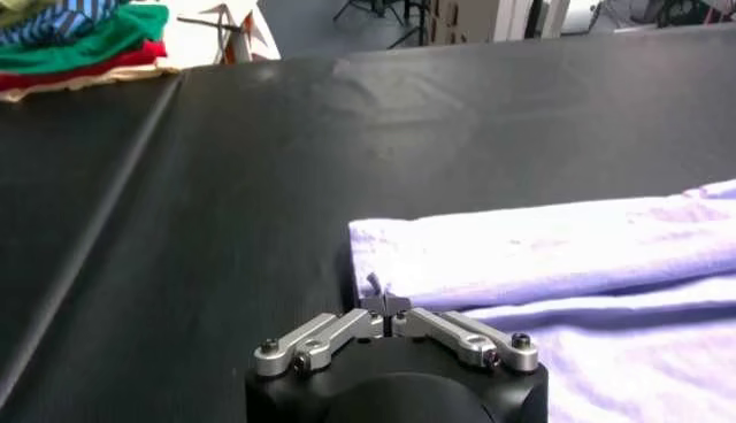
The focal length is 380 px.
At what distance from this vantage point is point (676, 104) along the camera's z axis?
0.429m

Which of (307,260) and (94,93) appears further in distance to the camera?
(94,93)

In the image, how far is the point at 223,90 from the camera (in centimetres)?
48.5

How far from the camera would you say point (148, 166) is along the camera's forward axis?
1.232 ft

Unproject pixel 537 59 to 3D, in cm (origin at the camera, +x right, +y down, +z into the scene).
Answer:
(23.5, -21.3, 52.1)

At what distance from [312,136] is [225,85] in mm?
176

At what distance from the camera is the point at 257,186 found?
347 millimetres

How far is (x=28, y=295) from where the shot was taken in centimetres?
26.7

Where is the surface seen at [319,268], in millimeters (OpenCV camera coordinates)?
(-36, 41, 278)

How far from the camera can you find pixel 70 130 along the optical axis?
42.9cm

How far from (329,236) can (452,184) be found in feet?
0.401

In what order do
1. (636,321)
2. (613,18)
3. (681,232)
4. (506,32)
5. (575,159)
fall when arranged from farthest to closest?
(613,18)
(506,32)
(575,159)
(681,232)
(636,321)

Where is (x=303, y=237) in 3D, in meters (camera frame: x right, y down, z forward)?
(-0.052, 0.020, 0.301)

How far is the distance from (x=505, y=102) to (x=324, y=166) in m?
0.231

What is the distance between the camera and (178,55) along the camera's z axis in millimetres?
576

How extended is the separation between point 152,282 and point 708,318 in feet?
1.198

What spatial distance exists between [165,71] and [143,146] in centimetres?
18.1

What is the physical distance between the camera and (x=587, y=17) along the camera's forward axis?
254.4cm

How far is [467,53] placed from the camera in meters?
0.539

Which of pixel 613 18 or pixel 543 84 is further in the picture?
pixel 613 18

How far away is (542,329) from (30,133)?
0.555m

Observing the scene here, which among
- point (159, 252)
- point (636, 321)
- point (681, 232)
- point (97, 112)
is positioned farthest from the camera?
point (97, 112)
